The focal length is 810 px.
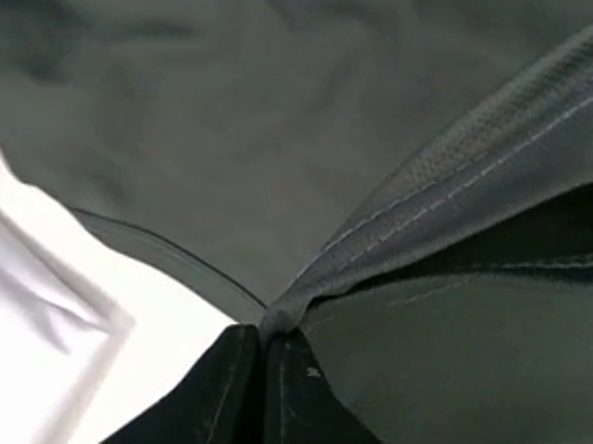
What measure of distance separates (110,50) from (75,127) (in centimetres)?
3.0

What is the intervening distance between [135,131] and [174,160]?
0.017m

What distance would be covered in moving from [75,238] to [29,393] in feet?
0.213

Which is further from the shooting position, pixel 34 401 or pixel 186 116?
pixel 34 401

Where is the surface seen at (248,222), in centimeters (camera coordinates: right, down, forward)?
(-1.7, 0.0, 29.0)

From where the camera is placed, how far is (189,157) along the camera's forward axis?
11.31 inches

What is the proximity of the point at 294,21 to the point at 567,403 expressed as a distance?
14.6cm

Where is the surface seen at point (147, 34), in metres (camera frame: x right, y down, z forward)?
(-0.051, -0.064, 0.276)

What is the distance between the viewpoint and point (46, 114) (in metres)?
0.286

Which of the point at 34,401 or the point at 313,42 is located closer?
the point at 313,42

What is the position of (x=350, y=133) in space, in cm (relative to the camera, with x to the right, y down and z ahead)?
(1.8, -2.9, 26.9)

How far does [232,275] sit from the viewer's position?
0.298 metres

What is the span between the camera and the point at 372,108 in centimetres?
26.4

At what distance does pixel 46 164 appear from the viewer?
29.1 centimetres

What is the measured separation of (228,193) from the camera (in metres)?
0.289

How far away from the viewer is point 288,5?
0.866 ft

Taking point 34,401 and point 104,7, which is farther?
point 34,401

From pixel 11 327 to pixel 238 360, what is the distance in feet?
0.726

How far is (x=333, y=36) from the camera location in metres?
0.262

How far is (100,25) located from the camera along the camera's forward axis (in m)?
0.280

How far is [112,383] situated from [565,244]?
21.2cm
